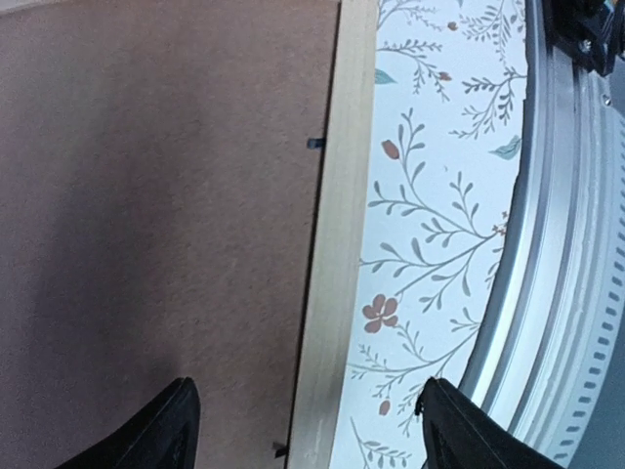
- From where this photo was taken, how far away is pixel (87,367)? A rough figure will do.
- 117 millimeters
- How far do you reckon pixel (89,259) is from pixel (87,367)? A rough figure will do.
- 49 millimeters
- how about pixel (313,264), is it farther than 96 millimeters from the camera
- yep
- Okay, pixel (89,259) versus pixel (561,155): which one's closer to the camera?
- pixel (89,259)
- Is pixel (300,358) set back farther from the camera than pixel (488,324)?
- nope
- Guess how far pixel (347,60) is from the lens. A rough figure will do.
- 140 millimeters
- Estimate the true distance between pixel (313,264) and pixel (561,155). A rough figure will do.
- 175 millimeters
